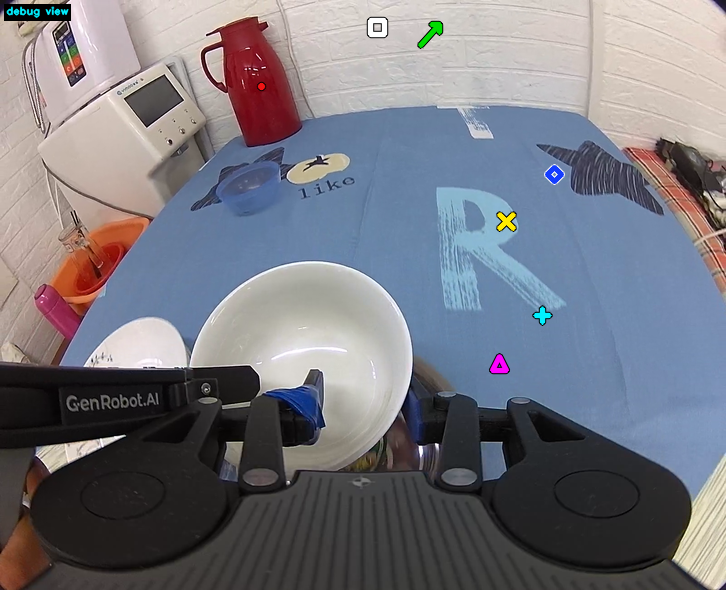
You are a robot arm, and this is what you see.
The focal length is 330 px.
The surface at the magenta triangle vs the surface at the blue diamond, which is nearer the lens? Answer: surface at the magenta triangle
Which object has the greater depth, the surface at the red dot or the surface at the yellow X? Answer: surface at the red dot
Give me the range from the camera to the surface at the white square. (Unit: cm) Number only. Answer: 54.7
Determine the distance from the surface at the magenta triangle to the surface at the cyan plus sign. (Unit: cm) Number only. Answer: 6.6
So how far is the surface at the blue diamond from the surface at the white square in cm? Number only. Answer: 47.6
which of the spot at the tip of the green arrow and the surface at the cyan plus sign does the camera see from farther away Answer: spot at the tip of the green arrow
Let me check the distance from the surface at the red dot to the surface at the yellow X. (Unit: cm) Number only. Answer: 56.1
